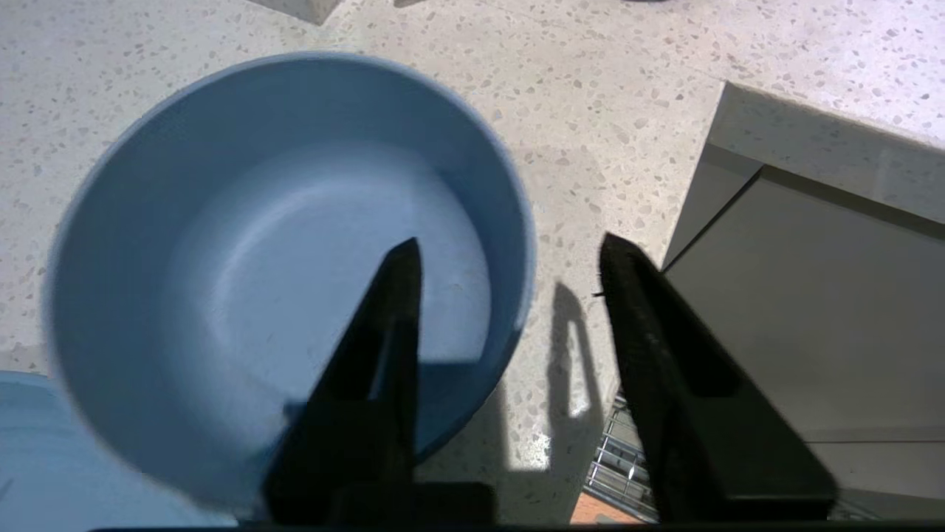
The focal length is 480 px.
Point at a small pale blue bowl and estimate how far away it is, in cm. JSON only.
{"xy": [280, 259], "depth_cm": 17.9}
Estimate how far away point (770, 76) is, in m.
0.212
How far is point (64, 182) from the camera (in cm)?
20.2
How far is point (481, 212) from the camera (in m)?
0.168
